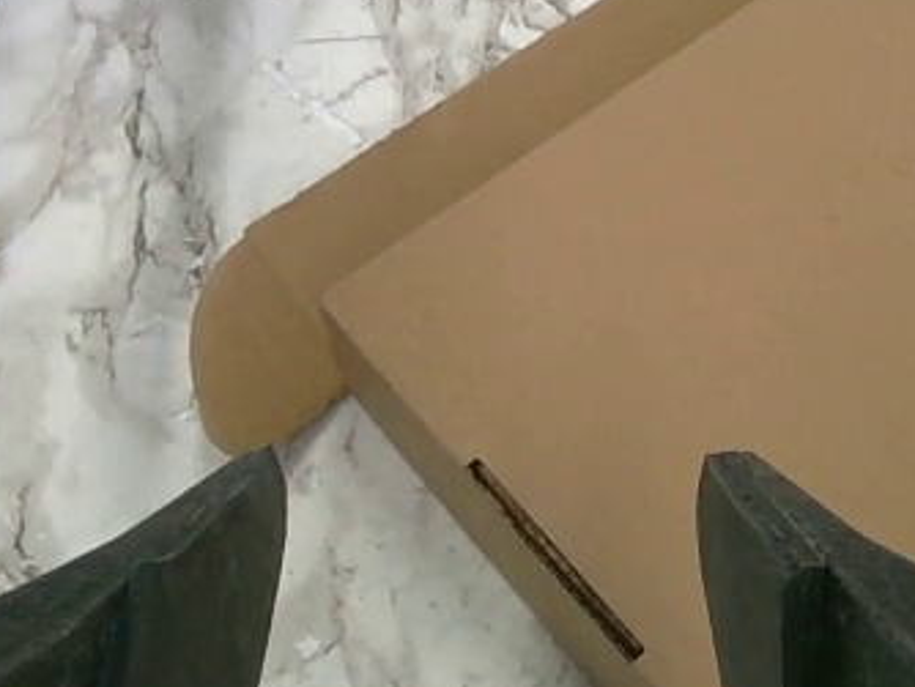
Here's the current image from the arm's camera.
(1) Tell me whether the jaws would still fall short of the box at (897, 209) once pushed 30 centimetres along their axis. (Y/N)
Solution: N.
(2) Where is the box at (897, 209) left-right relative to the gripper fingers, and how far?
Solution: Centering the tool tip on the box at (897, 209) calls for a sideways translation of 10.6 centimetres right.
